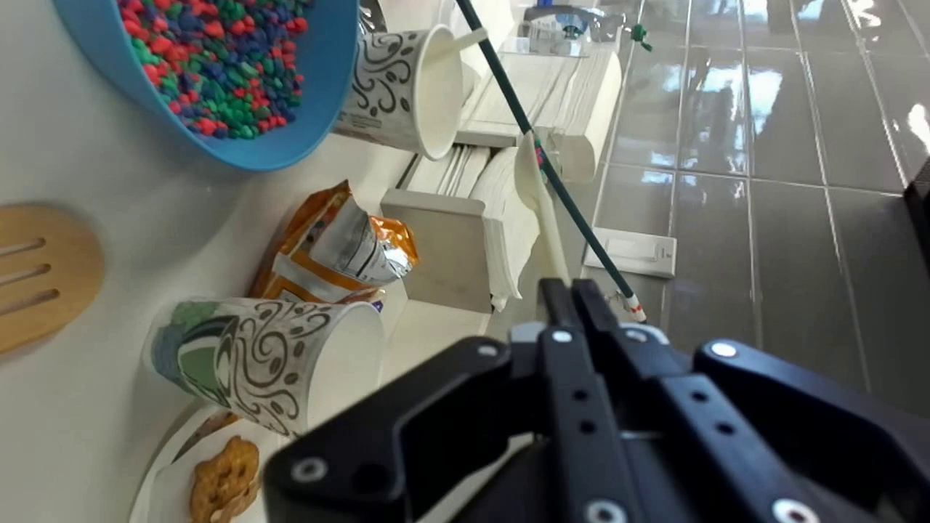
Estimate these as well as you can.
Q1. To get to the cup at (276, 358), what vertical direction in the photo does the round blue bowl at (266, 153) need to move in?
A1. down

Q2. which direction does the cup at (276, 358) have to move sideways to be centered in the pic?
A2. right

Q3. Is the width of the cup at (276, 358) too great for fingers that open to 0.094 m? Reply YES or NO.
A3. NO

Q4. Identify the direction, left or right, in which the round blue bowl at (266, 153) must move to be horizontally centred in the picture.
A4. right

